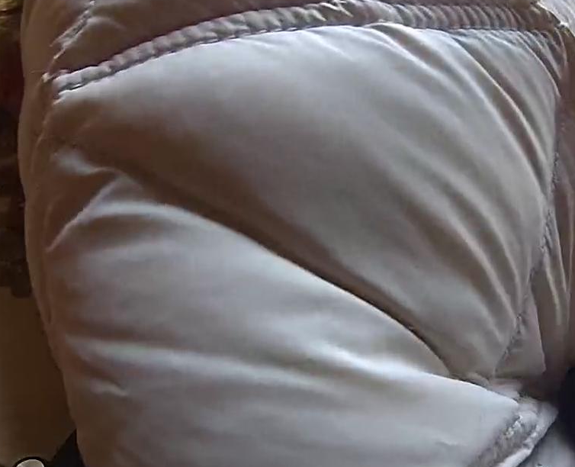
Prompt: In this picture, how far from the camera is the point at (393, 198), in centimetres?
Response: around 6.7 centimetres

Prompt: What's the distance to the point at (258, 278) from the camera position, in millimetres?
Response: around 62 millimetres

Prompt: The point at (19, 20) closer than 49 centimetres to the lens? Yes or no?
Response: yes

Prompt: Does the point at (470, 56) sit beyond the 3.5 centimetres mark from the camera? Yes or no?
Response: yes

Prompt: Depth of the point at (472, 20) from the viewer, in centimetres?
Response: around 7.9 centimetres

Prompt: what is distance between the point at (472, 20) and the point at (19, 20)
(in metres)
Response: around 0.222 metres

